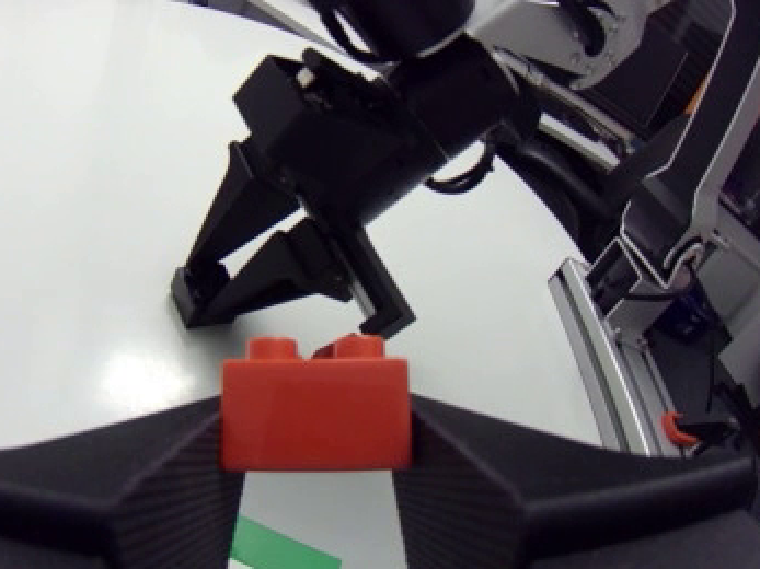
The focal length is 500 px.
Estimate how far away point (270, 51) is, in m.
0.72
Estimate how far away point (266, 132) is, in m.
0.19
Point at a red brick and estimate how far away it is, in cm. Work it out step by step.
Pixel: (316, 412)
Endpoints: (220, 402), (410, 402)
Size in the image = 410 - 220 = 190 px
True size ≈ 3.3 cm
Distance = focal length × true size / size in the image = 500 × 3.3 / 190 = 8.7 cm
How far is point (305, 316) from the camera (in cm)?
32.3
